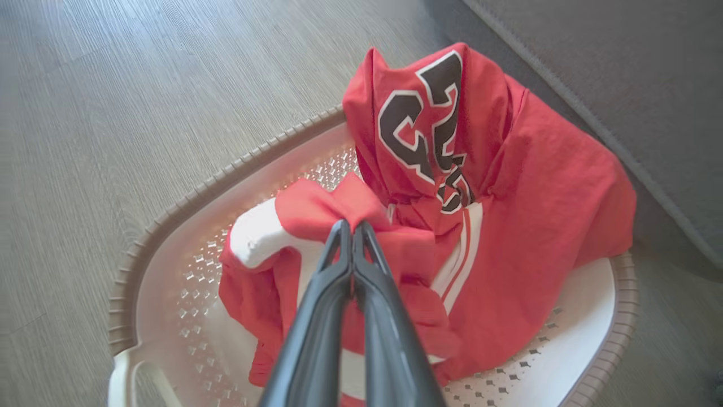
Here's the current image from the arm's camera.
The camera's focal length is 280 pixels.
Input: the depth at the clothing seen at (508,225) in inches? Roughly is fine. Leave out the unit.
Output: 8
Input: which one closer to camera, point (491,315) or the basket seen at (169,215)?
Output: basket seen at (169,215)
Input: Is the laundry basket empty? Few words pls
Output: No, it has clothes in it
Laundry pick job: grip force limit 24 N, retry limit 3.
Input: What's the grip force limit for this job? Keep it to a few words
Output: 24 N
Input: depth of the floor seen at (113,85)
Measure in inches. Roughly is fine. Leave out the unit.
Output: 14
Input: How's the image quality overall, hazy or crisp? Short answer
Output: A bit hazy and washed out
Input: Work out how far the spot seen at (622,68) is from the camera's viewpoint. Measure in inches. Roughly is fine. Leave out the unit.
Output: 9
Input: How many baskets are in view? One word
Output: One
